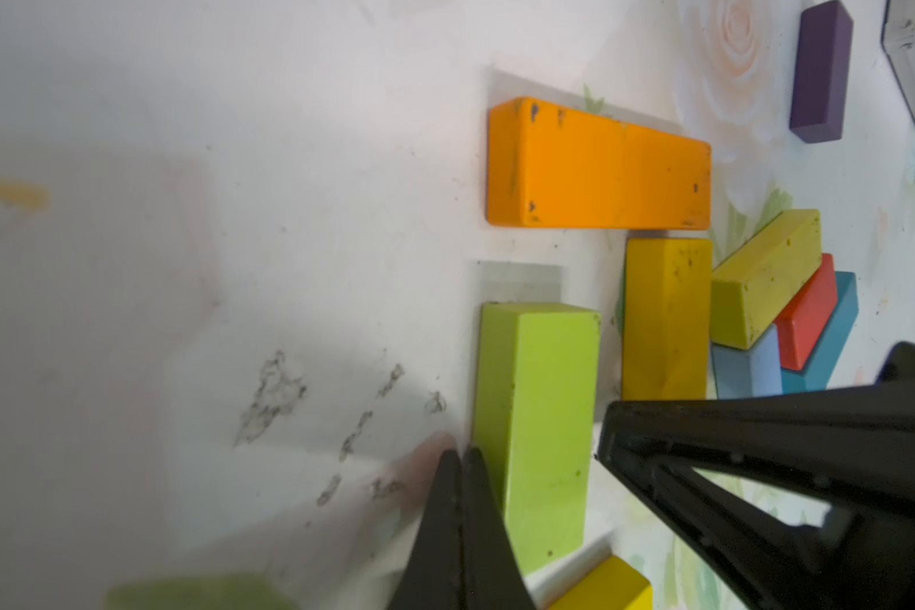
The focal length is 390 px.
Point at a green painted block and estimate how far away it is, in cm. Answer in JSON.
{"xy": [541, 340], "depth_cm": 9.2}
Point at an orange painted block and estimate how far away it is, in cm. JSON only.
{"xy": [583, 169], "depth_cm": 9.8}
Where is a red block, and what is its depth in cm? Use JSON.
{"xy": [802, 320], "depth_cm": 18.6}
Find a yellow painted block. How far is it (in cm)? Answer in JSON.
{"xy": [760, 277], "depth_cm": 15.9}
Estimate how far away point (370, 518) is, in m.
0.086
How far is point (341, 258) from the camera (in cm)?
8.0
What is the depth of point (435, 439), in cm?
9.4
